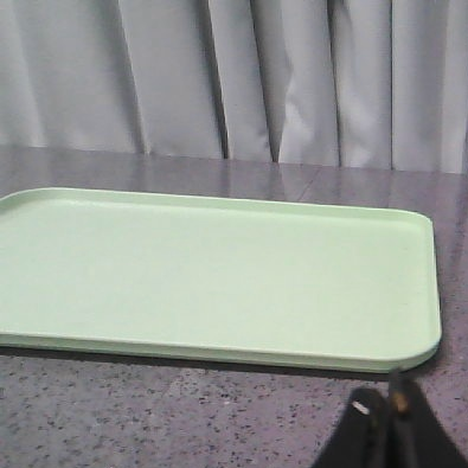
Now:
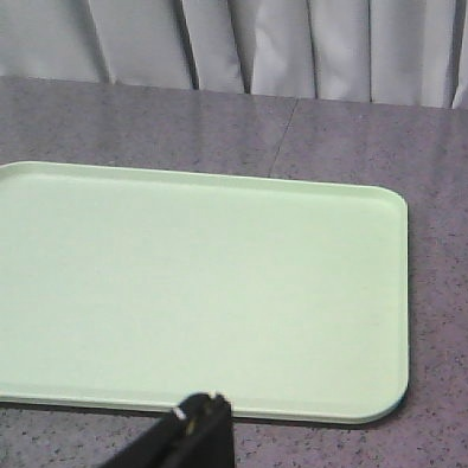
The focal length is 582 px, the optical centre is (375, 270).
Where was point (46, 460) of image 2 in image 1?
[32, 395]
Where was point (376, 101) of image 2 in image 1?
[397, 168]
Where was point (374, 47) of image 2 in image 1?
[396, 116]
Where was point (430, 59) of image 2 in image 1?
[449, 127]
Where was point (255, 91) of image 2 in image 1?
[281, 160]
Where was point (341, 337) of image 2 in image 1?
[366, 311]
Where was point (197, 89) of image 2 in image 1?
[226, 158]
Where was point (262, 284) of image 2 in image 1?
[282, 274]
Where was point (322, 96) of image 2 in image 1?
[346, 164]
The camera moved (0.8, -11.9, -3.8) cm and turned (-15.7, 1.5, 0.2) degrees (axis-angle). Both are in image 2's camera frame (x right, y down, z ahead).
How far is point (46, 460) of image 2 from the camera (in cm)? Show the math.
Same point in image 1: (32, 395)
Lens distortion: small
Without the rotation = (32, 395) rotated by (15.7, -1.5, -0.2) degrees = (19, 235)
Shift in y = 235 − 460 = -225 px
Pixels from centre = 235 − 270 = -35 px
Depth = (focal length × move down − pixels from centre × move ahead) / shift = (582 × (-11.9) − (-35) × (-3.8)) / (-225) = (-6925.8 − 133) / (-225) = -7058.8 / (-225) = 31.4 cm
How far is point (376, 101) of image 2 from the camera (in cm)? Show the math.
Same point in image 1: (397, 168)
Lens distortion: small
Without the rotation = (397, 168) rotated by (15.7, -1.5, -0.2) degrees = (382, -9)
Shift in y = -9 − 101 = -110 px
Pixels from centre = -9 − 270 = -279 px
Depth = (focal length × move down − pixels from centre × move ahead) / shift = (582 × (-11.9) − (-279) × (-3.8)) / (-110) = (-6925.8 − 1060.2) / (-110) = -7986 / (-110) = 72.6 cm
